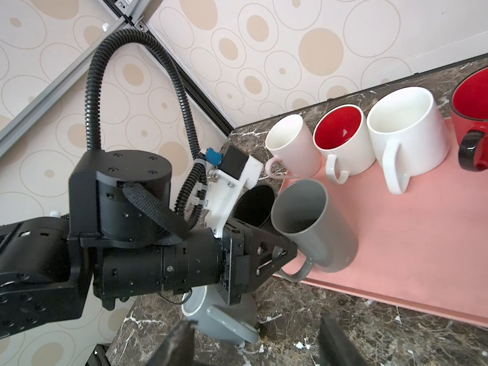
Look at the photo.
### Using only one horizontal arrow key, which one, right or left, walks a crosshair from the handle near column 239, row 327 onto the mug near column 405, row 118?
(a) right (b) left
a

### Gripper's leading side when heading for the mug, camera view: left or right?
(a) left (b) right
b

